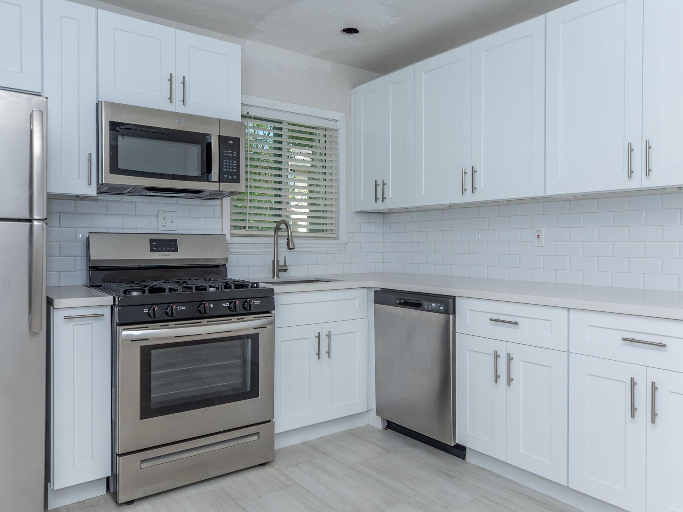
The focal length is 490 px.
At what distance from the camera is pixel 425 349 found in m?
2.73

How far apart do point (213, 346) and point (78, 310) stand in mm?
626

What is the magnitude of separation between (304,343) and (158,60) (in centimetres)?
177

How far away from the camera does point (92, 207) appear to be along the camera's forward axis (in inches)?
109

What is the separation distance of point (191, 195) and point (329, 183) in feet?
3.88

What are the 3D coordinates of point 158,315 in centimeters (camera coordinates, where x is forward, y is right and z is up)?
(227, -84, -27)

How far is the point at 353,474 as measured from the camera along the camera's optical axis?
255cm

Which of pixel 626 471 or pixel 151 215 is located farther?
pixel 151 215

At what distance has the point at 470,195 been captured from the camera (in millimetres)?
2935

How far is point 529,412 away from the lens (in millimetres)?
2301

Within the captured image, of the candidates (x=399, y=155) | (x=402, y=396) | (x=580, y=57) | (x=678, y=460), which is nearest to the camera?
(x=678, y=460)

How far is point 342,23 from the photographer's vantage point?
10.0 feet

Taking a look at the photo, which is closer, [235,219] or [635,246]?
[635,246]

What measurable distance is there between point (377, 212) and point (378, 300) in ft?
3.76

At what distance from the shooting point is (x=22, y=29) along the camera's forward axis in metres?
2.29

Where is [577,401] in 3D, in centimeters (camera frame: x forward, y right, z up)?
(211, 101, -63)

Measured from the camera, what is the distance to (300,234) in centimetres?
364

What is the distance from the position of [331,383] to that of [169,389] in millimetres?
1024

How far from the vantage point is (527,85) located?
260 centimetres

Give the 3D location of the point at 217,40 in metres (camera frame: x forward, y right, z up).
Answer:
(2.85, -0.71, 1.24)

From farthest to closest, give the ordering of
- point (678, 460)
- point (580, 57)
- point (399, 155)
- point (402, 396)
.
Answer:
1. point (399, 155)
2. point (402, 396)
3. point (580, 57)
4. point (678, 460)

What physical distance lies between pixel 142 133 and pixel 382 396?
6.73 feet

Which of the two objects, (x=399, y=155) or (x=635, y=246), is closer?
(x=635, y=246)
